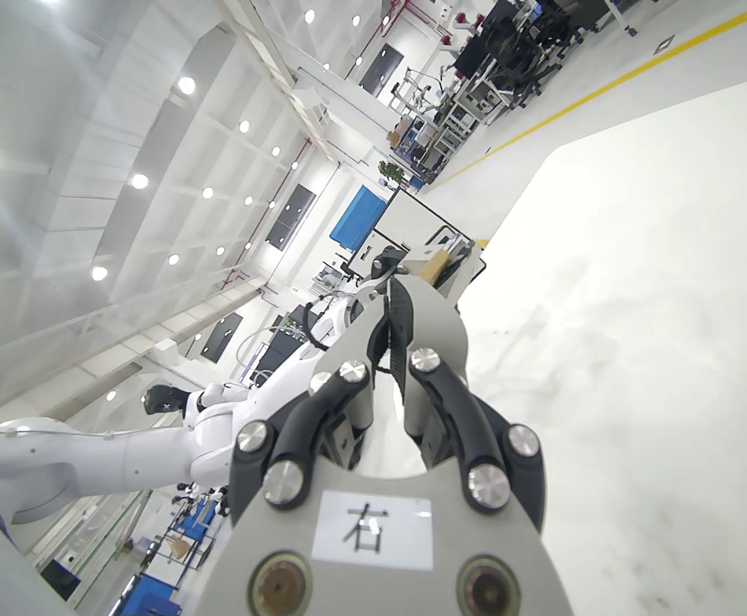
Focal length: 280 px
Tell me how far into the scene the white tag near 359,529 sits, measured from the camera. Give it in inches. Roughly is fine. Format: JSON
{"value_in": 2}
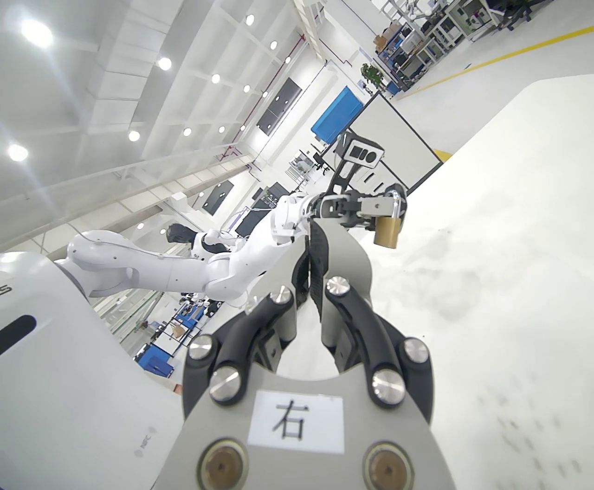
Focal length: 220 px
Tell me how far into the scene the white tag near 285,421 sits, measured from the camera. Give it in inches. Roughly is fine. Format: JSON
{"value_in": 2}
